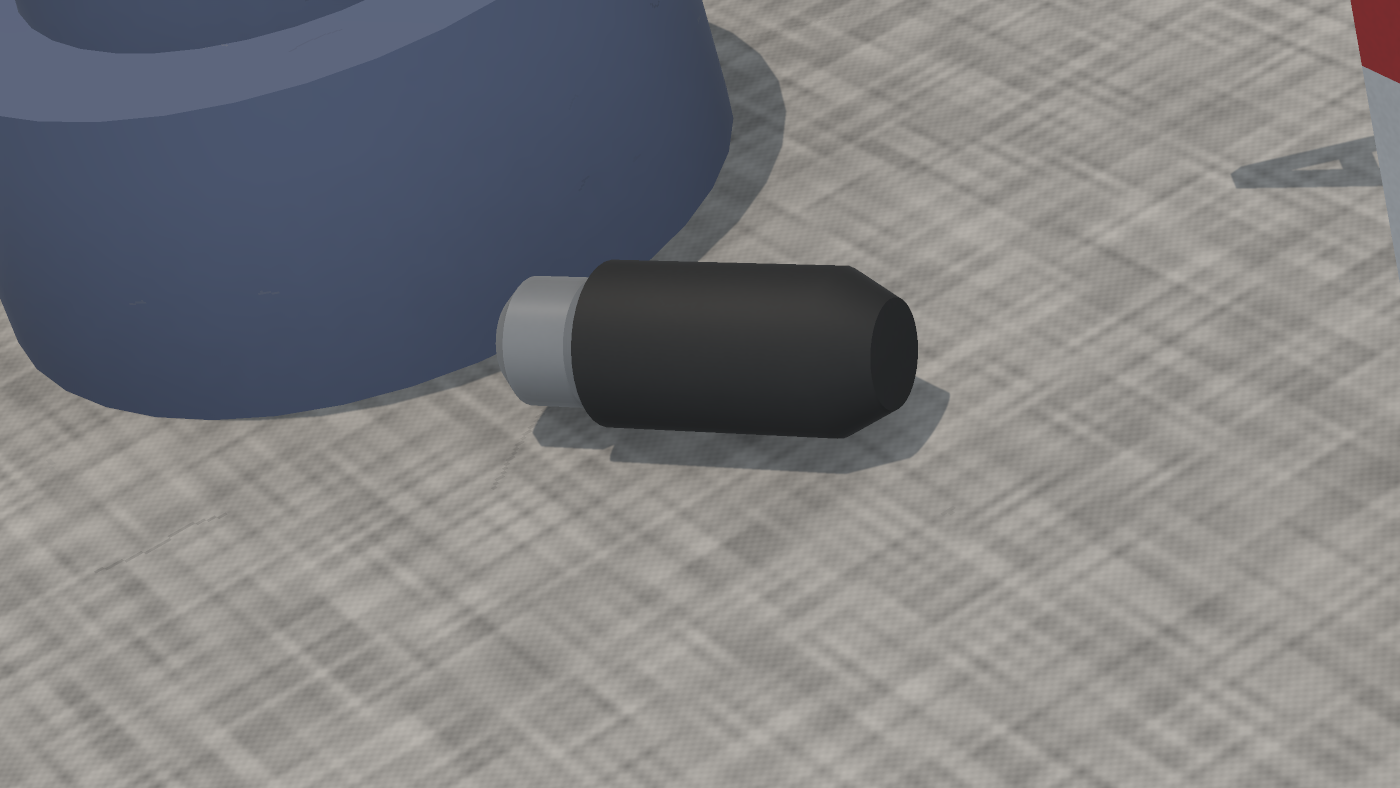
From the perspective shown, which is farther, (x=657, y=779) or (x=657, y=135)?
(x=657, y=135)

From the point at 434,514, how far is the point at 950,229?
82 millimetres

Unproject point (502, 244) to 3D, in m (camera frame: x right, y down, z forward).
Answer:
(-0.026, -0.020, 0.507)

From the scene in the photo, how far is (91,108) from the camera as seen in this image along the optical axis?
1.629 ft

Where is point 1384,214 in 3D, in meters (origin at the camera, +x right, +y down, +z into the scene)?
(0.088, -0.023, 0.488)

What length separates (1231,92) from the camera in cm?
52.3

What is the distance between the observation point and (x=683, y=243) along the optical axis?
1.726ft

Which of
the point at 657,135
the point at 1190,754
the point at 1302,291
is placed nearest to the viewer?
the point at 1190,754

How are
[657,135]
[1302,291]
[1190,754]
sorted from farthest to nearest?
1. [657,135]
2. [1302,291]
3. [1190,754]

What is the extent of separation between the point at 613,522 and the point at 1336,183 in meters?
0.107

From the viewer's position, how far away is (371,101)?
0.491 meters

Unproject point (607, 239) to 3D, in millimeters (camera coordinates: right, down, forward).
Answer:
(-13, -21, 518)

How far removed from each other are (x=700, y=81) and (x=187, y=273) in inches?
3.15

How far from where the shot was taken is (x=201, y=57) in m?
0.501

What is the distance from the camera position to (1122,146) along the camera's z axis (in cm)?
51.8

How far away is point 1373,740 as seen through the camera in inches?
15.89

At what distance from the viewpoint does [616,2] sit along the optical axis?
0.510m

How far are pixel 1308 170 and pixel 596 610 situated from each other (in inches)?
4.60

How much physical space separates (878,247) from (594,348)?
54 mm

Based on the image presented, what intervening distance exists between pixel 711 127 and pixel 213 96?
0.080 meters

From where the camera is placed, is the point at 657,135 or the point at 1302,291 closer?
the point at 1302,291

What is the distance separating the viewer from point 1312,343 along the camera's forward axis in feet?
1.535
